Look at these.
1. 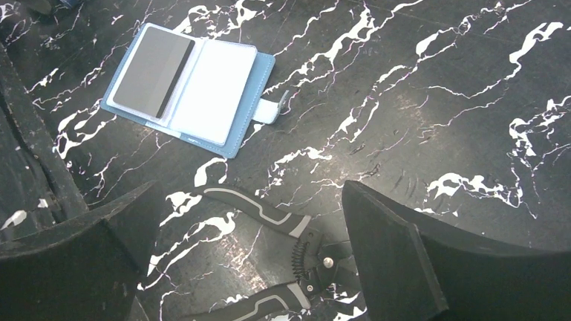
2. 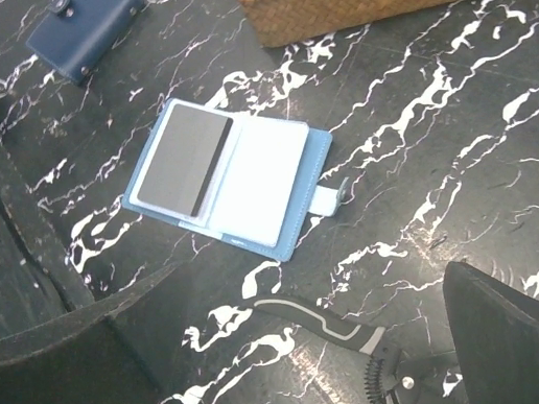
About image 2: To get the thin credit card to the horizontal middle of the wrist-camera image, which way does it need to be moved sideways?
right
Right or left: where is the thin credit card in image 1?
left
